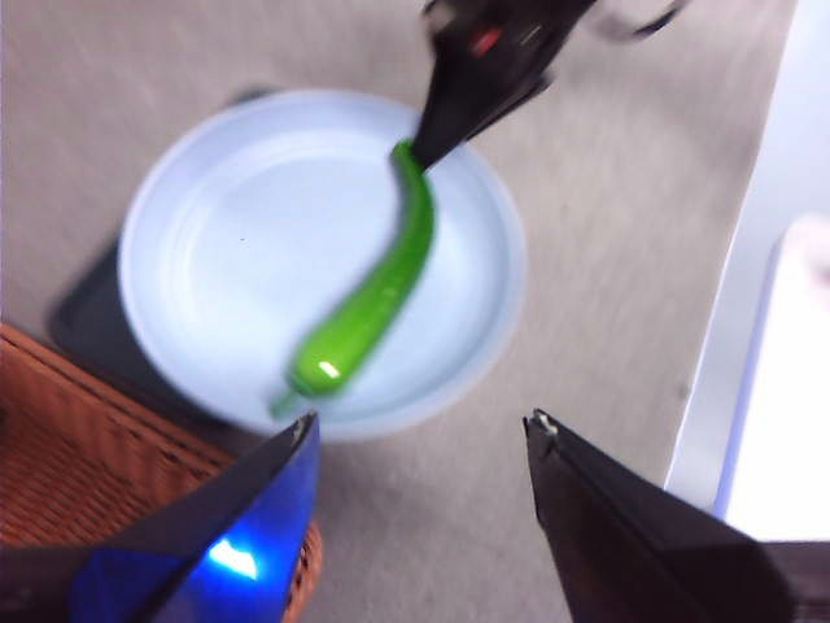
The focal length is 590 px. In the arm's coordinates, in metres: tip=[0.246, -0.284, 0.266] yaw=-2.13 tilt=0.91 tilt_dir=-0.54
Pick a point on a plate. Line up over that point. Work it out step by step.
Plate: at (197, 273)
Going straight down, the gripper lands at: (439, 584)
Error right in the image ≈ -0.146 m
Error up in the image ≈ 0.168 m
Image right, in the arm's axes = (cos(yaw), sin(yaw)) = (cos(-2.13), sin(-2.13)) = (-0.531, -0.848)
Image up, in the arm's axes = (-sin(yaw), cos(yaw)) = (0.848, -0.531)
Move = error right * image right + error up * image up = -0.146 * (-0.531, -0.848) + 0.168 * (0.848, -0.531) = (0.220, 0.035) m
New position = tip + move = (0.246, -0.284) + (0.220, 0.035) = (0.466, -0.249) m
Length of the move = sqrt(0.220^2 + 0.035^2) = 0.223 m
Lined up to begin with (within 0.02 m)? 0.223 >= 0.02, so no
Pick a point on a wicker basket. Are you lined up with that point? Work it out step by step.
Wicker basket: at (94, 460)
Going straight down, the gripper lands at: (439, 584)
Error right in the image ≈ -0.213 m
Error up in the image ≈ 0.069 m
Image right, in the arm's axes = (cos(yaw), sin(yaw)) = (cos(-2.13), sin(-2.13)) = (-0.531, -0.848)
Image up, in the arm's axes = (-sin(yaw), cos(yaw)) = (0.848, -0.531)
Move = error right * image right + error up * image up = -0.213 * (-0.531, -0.848) + 0.069 * (0.848, -0.531) = (0.172, 0.144) m
New position = tip + move = (0.246, -0.284) + (0.172, 0.144) = (0.418, -0.140) m
Length of the move = sqrt(0.172^2 + 0.144^2) = 0.224 m
Lined up (within 0.02 m)? 0.224 >= 0.02, so no
